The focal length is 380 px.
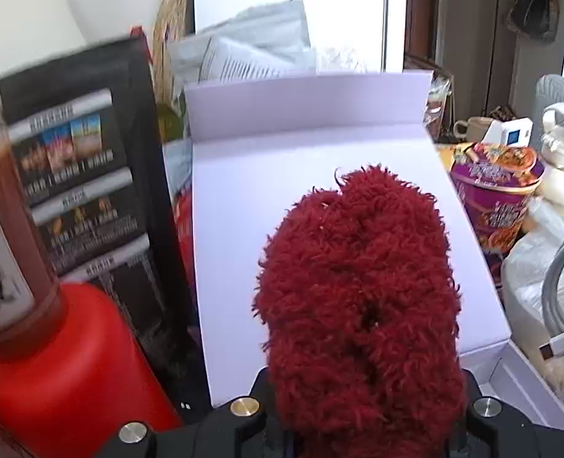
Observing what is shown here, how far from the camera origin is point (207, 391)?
0.976ft

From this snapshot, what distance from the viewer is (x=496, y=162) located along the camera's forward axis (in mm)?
404

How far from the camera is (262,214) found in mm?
290

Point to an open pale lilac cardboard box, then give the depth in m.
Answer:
(315, 167), 0.312 m

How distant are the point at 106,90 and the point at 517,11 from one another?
7.346ft

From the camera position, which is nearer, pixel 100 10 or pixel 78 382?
pixel 78 382

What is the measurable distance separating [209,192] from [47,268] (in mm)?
162

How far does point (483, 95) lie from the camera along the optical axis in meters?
2.638

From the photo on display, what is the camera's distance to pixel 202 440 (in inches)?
2.75

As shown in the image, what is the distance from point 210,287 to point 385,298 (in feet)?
0.671

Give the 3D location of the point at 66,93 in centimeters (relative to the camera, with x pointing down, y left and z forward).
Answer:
(-8.5, 14.4, 20.3)

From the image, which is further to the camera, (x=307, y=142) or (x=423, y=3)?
(x=423, y=3)

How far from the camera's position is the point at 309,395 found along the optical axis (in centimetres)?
6.8

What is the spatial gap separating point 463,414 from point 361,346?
0.100ft

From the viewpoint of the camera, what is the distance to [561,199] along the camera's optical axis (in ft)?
1.174

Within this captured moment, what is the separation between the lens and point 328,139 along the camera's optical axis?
0.329m

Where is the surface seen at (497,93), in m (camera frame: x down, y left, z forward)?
(-1.085, -1.626, 2.437)

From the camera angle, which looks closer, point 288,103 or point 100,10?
point 288,103
